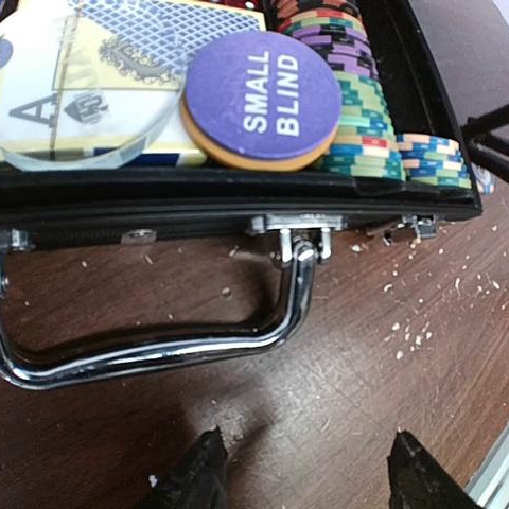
<question>Splitting the image with a vertical line between the case handle and the purple disc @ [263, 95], is the purple disc in the right or left part?
A. right B. left</question>
<answer>A</answer>
<question>Spin the picture a full turn in its own plane. Which side of the case handle is the purple disc on then, left or right?
A. right B. left</question>
<answer>A</answer>
